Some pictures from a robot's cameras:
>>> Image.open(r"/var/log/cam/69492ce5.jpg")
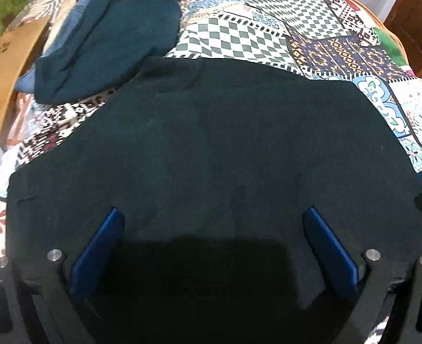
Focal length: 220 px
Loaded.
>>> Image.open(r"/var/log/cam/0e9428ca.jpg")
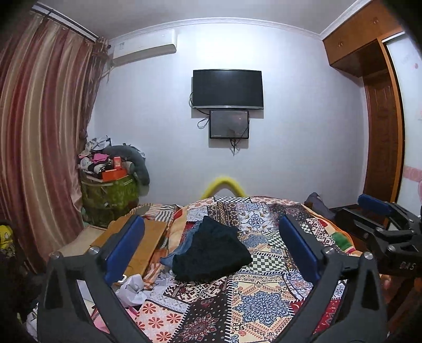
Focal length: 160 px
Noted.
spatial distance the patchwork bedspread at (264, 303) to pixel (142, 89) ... 2.021 metres
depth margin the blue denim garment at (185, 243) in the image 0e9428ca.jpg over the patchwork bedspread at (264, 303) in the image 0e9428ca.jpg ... 0.356 metres
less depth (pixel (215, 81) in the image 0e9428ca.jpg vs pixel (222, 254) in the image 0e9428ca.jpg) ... pixel (222, 254) in the image 0e9428ca.jpg
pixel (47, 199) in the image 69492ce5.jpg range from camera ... 0.154 metres
